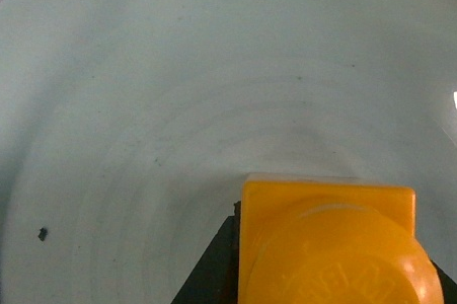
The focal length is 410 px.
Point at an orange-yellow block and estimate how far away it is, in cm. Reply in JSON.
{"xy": [340, 295], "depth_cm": 6.2}
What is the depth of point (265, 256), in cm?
6.6
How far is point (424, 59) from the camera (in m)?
0.11
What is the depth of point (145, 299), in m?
0.11
